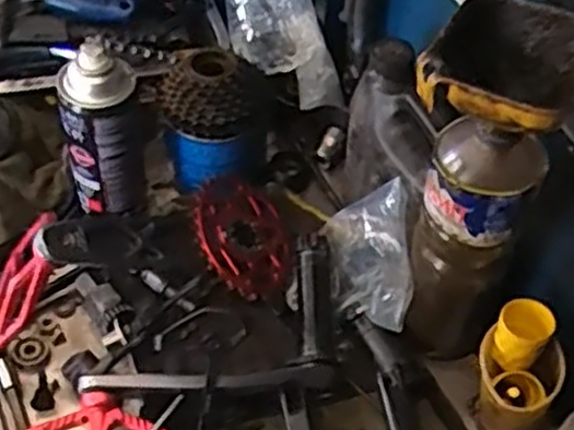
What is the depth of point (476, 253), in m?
0.577
